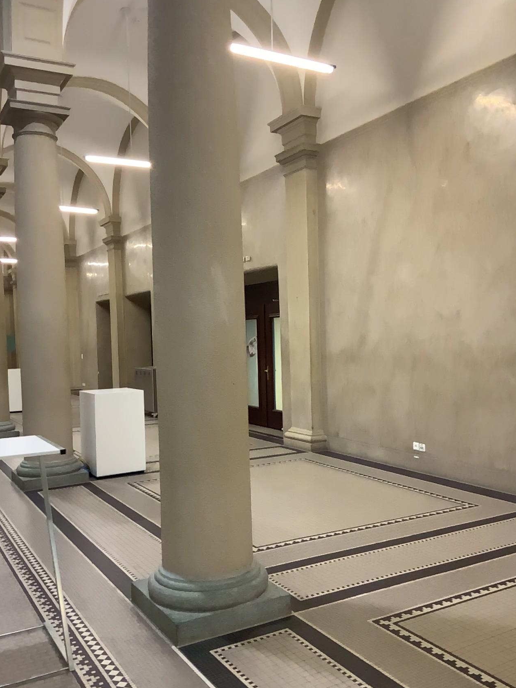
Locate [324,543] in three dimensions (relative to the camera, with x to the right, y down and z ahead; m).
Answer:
(0.50, 1.50, 4.88)

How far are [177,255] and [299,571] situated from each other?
2.24 meters

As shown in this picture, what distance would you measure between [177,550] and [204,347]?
116 cm

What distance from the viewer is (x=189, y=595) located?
11.7 feet

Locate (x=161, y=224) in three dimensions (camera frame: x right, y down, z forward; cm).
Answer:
(-53, -66, 364)

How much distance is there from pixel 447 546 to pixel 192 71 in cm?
366

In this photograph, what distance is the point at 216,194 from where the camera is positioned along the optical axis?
3.68 metres

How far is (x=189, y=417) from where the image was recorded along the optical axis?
144 inches

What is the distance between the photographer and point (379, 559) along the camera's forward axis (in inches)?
179

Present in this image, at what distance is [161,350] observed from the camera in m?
3.65

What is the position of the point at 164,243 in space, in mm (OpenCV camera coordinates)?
(-517, -558, 3635)

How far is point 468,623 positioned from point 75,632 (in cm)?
209

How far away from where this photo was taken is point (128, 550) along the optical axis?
4790 millimetres

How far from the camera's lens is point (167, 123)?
11.8 ft

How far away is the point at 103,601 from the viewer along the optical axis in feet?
13.0

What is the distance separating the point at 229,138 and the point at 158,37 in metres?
0.65

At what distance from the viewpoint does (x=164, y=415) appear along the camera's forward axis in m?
3.67
